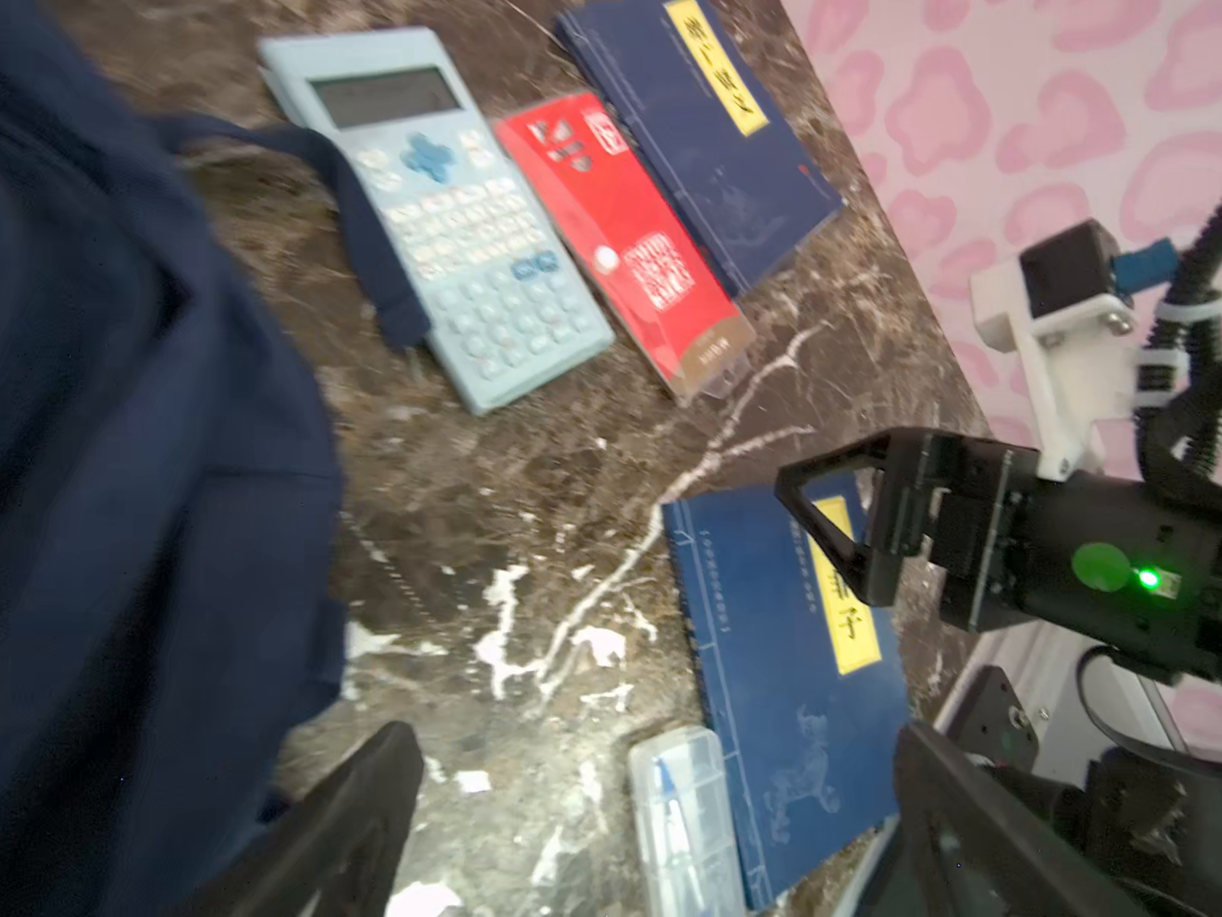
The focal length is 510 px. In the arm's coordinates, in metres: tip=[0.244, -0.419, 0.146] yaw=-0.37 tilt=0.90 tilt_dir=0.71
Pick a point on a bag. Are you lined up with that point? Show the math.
Bag: pixel (143, 625)
Spot straight below the gripper: (471, 686)
Offset right in the picture ≈ -0.091 m
Offset up in the picture ≈ 0.022 m
Picture right, in the arm's axes = (cos(yaw), sin(yaw)) = (cos(-0.37), sin(-0.37)) = (0.932, -0.362)
Picture up, in the arm's axes = (-sin(yaw), cos(yaw)) = (0.362, 0.932)
Move = offset right · picture right + offset up · picture up = -0.091 · (0.932, -0.362) + 0.022 · (0.362, 0.932) = (-0.077, 0.053) m
Goal = tip + move = (0.244, -0.419) + (-0.077, 0.053) = (0.167, -0.366) m
Distance to move = √((-0.077)² + 0.053²) = 0.093 m
Lined up (within 0.02 m)? 0.093 ≥ 0.02, so no
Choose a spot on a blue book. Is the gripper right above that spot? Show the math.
Blue book: pixel (805, 692)
Spot straight below the gripper: (471, 686)
Offset right in the picture ≈ 0.178 m
Offset up in the picture ≈ -0.013 m
Picture right, in the arm's axes = (cos(yaw), sin(yaw)) = (cos(-0.37), sin(-0.37)) = (0.932, -0.362)
Picture up, in the arm's axes = (-sin(yaw), cos(yaw)) = (0.362, 0.932)
Move = offset right · picture right + offset up · picture up = 0.178 · (0.932, -0.362) + (-0.013) · (0.362, 0.932) = (0.161, -0.077) m
Goal = tip + move = (0.244, -0.419) + (0.161, -0.077) = (0.405, -0.496) m
Distance to move = √(0.161² + (-0.077)²) = 0.178 m
Lined up (within 0.02 m)? 0.178 ≥ 0.02, so no
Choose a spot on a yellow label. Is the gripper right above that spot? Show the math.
Yellow label: pixel (724, 81)
Spot straight below the gripper: (471, 686)
Offset right in the picture ≈ 0.132 m
Offset up in the picture ≈ 0.358 m
Picture right, in the arm's axes = (cos(yaw), sin(yaw)) = (cos(-0.37), sin(-0.37)) = (0.932, -0.362)
Picture up, in the arm's axes = (-sin(yaw), cos(yaw)) = (0.362, 0.932)
Move = offset right · picture right + offset up · picture up = 0.132 · (0.932, -0.362) + 0.358 · (0.362, 0.932) = (0.253, 0.286) m
Goal = tip + move = (0.244, -0.419) + (0.253, 0.286) = (0.497, -0.133) m
Distance to move = √(0.253² + 0.286²) = 0.382 m
Lined up (within 0.02 m)? 0.382 ≥ 0.02, so no
